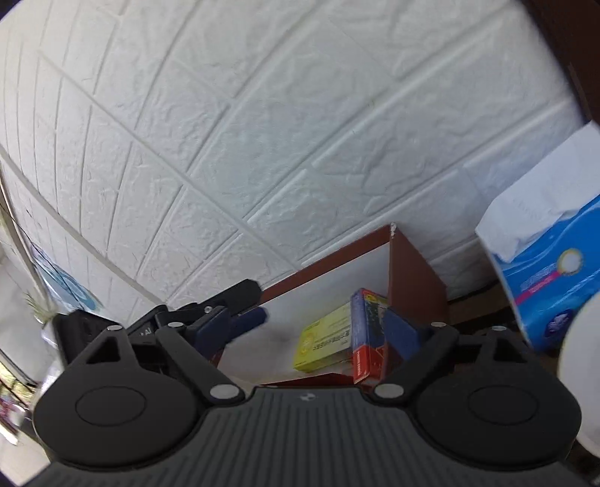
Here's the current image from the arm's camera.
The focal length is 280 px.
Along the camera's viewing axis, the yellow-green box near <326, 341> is 31 cm out.
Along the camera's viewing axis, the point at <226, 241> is 30 cm out.
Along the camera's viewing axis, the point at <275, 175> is 23 cm out.
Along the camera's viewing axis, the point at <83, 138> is 24 cm out.
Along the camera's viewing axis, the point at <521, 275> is 14 cm out.
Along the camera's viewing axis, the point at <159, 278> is 41 cm out.
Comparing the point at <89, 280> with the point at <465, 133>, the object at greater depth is the point at <89, 280>.
